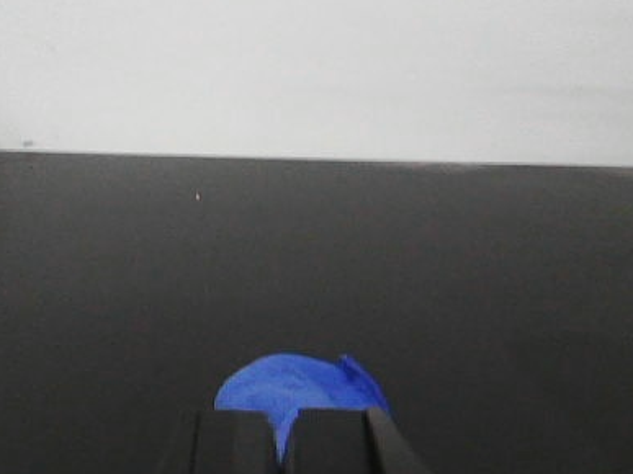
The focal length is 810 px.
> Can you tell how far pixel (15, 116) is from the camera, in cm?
~86.6 centimetres
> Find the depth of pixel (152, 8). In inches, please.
~31.4 inches
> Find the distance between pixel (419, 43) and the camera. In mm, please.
~789 millimetres
